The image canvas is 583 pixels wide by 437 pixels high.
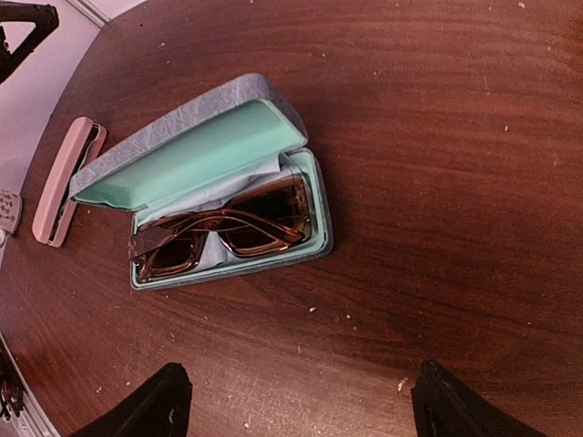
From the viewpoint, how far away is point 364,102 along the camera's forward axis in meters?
0.199

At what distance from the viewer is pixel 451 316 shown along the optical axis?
14.3 centimetres

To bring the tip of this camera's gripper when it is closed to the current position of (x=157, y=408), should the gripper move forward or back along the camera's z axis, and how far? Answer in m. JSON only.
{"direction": "back", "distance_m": 0.021}

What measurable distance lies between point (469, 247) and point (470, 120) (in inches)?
3.15

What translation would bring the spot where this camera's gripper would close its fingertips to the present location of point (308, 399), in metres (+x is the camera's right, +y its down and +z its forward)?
(0.005, 0.051, 0.066)

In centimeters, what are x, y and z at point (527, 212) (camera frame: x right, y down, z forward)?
(12.9, -0.2, 13.9)

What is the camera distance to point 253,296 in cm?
19.0

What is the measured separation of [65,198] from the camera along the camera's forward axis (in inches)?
11.71

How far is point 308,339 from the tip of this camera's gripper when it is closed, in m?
0.079

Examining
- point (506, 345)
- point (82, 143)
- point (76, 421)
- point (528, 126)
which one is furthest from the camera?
point (82, 143)

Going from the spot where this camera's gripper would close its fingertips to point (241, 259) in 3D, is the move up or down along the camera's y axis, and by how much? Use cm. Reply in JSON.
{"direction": "up", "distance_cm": 2.7}

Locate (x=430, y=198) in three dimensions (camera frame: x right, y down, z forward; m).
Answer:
(0.076, -0.010, 0.164)

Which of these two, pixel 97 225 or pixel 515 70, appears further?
pixel 97 225

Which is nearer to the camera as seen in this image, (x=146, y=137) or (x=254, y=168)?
(x=146, y=137)

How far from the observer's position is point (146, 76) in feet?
1.094

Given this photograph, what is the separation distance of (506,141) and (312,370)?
17.8cm

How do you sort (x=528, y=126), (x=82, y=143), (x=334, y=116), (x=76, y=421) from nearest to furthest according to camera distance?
(x=528, y=126)
(x=334, y=116)
(x=76, y=421)
(x=82, y=143)

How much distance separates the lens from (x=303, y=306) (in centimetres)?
17.6

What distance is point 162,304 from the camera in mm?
218

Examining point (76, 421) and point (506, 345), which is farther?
point (76, 421)

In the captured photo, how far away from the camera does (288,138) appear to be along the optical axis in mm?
172

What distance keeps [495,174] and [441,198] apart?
0.121 feet

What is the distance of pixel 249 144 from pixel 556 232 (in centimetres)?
18.2

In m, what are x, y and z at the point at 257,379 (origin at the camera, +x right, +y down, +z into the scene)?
(-0.024, 0.101, 0.173)

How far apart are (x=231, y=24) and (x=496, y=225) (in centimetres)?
32.0

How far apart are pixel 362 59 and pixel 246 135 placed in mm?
118

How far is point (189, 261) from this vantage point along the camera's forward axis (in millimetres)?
206
